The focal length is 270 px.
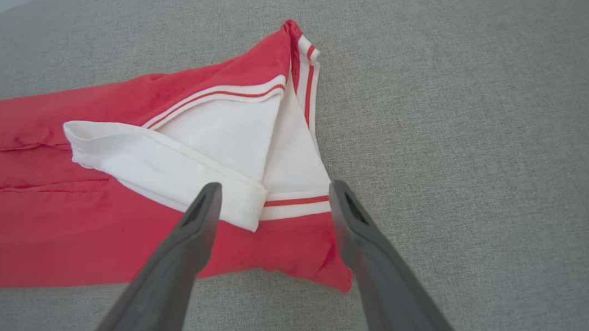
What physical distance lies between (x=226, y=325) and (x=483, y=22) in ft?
0.988

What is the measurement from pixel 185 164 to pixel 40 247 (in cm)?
13.8

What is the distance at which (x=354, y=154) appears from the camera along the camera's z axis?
191mm

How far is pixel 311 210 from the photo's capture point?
0.580 ft

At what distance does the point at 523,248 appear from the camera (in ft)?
0.534

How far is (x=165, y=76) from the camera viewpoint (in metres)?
0.220

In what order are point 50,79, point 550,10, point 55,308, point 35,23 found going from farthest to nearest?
1. point 35,23
2. point 50,79
3. point 550,10
4. point 55,308

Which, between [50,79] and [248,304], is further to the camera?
[50,79]

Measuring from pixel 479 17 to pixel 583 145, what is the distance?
12.3 centimetres

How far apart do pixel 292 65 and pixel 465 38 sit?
0.139 metres

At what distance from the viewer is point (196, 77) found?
214 mm

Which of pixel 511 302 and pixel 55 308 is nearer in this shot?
pixel 511 302

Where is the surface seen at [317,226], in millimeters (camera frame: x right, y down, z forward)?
(15, 39, 174)

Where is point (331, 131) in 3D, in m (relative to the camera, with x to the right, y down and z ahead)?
(0.027, -0.025, 0.198)

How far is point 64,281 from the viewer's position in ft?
0.611

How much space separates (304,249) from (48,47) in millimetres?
348

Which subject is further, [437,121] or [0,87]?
[0,87]

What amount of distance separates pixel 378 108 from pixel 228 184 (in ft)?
0.395

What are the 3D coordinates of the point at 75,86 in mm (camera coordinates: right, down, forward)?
(-208, -75, 246)

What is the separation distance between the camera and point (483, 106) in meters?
0.194

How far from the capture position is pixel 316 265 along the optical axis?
0.549 ft

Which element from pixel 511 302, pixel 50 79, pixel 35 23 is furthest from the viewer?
pixel 35 23

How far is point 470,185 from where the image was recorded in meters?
0.177
